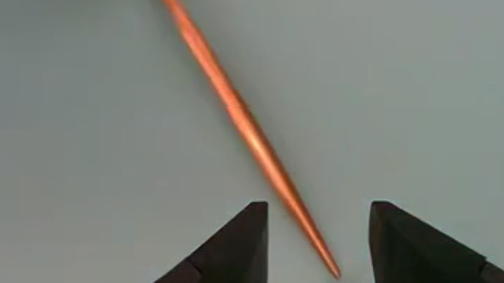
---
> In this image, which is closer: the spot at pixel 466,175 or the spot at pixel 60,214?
The nearer one is the spot at pixel 60,214.
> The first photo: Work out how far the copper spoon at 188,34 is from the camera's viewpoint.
About 0.137m from the camera.
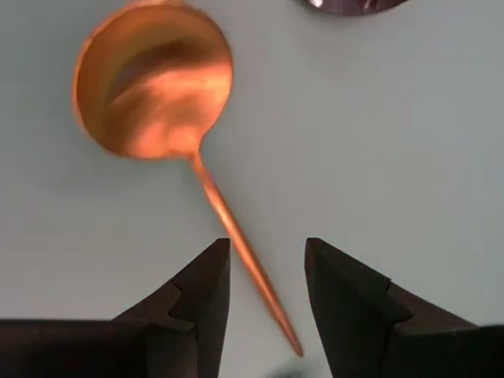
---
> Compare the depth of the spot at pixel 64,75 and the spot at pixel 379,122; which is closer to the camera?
Closer: the spot at pixel 64,75
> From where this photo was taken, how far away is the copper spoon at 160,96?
0.107m.
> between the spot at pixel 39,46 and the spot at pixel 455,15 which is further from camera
The spot at pixel 455,15 is the more distant one.
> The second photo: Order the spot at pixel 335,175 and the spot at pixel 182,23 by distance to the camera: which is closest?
The spot at pixel 182,23, I think.
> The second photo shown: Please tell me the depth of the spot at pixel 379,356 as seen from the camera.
The depth is 0.063m.
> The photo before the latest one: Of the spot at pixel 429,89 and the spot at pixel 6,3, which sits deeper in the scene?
The spot at pixel 429,89 is farther.
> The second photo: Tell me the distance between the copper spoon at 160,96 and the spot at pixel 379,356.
0.092m
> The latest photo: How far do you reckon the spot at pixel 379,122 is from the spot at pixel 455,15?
It comes to 0.056m.
